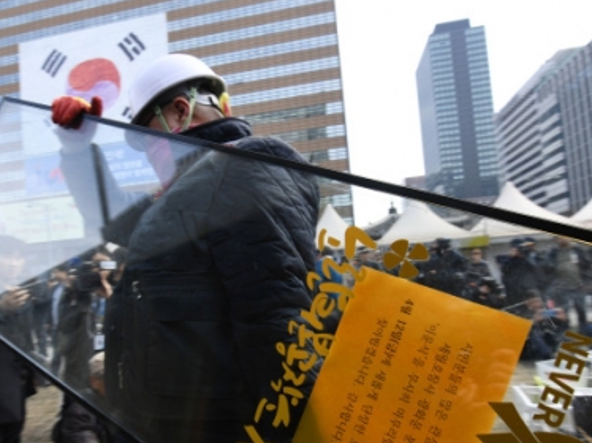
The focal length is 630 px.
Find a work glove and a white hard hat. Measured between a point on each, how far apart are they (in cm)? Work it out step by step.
Work glove: pixel (75, 121), depth ≈ 150.6 cm
White hard hat: pixel (170, 79), depth ≈ 159.6 cm
Offset across the image ≈ 24.7 cm
Depth offset = 159.6 − 150.6 = 9.0 cm
Total distance = √(offset across the image² + depth offset²) = √(24.7² + 9.0²) = 26.3 cm
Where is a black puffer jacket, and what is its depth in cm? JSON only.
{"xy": [211, 315], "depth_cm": 123.8}
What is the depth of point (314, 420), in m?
1.146
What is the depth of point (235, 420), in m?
1.231
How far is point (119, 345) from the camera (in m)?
1.347
